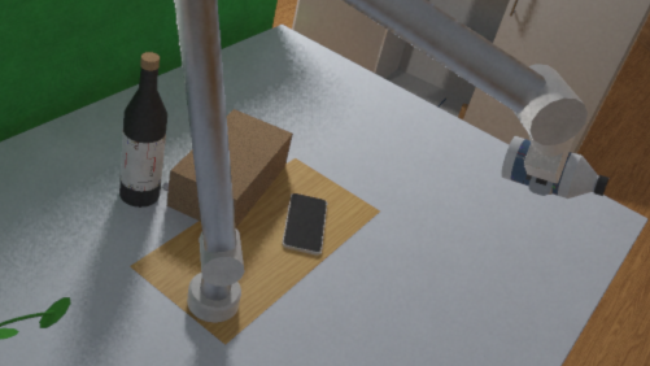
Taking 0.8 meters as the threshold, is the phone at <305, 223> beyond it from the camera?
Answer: yep
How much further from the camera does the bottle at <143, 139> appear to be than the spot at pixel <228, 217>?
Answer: Looks like 0.18 meters.
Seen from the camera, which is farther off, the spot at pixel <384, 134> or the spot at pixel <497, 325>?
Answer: The spot at pixel <384, 134> is the farther one.
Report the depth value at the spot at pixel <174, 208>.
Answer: It's roughly 1.32 meters from the lens.
